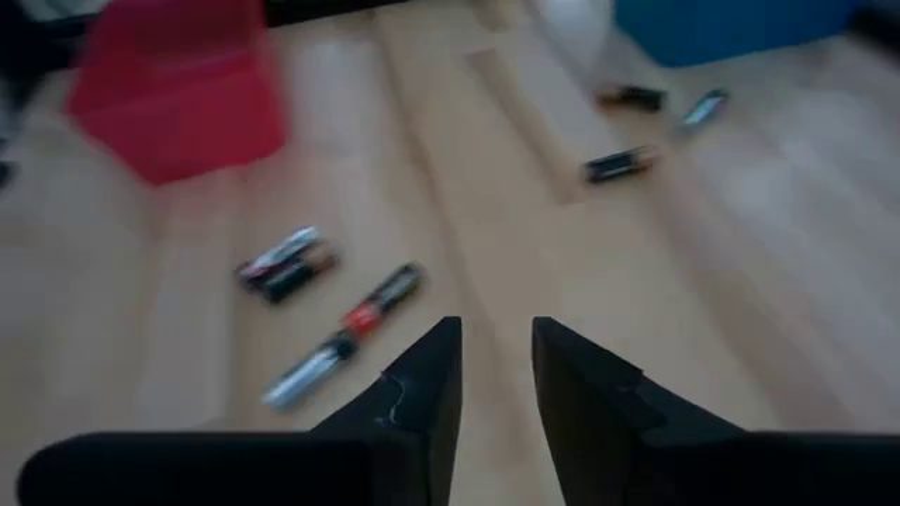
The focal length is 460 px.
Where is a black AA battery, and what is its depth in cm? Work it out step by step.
Pixel: (636, 160)
Edges: (587, 174), (657, 154)
Size in the image = sqrt((657 - 587)^2 + (174 - 154)^2) = 73 px
Actual size: about 5.0 cm
Distance from the camera = focal length * actual size / size in the image = 460 * 5.0 / 73 = 31.5 cm
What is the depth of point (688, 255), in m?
0.261
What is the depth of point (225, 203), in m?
0.318
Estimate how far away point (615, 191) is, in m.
0.295
